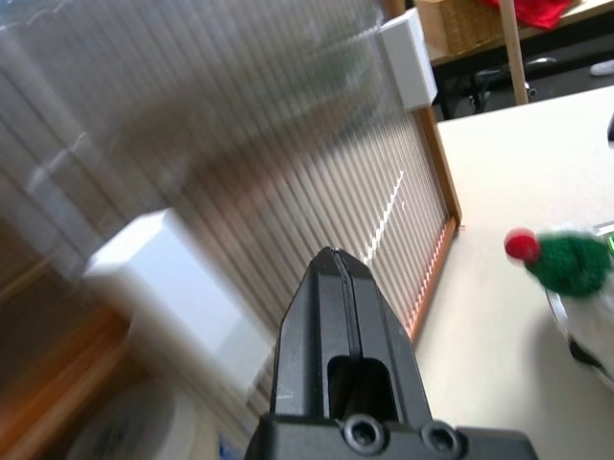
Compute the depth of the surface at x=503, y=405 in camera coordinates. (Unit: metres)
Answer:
The camera is 0.210 meters from the surface at x=503, y=405.
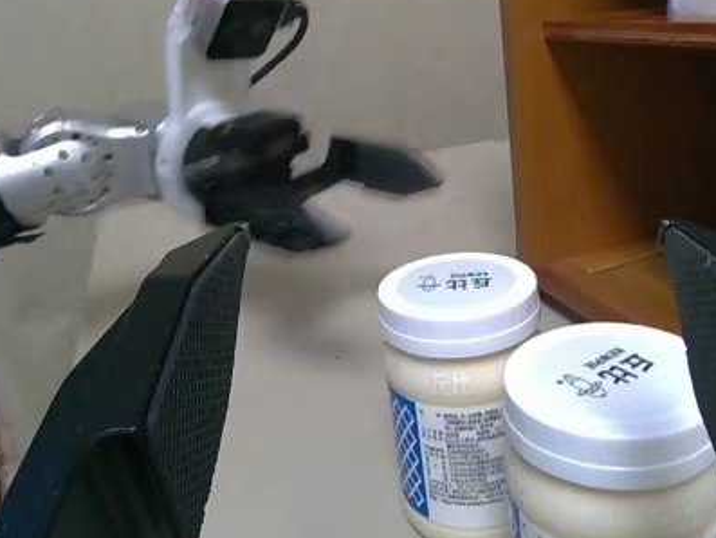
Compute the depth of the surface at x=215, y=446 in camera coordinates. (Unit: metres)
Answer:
The camera is 0.091 meters from the surface at x=215, y=446.
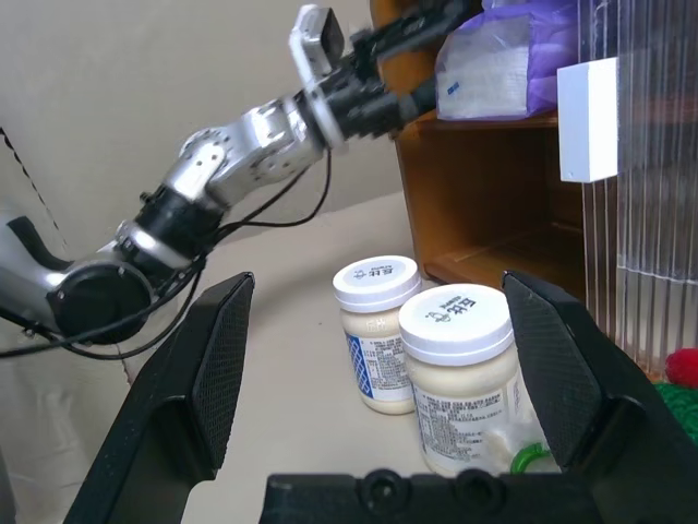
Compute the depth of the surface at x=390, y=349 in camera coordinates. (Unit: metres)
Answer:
The camera is 0.272 meters from the surface at x=390, y=349.
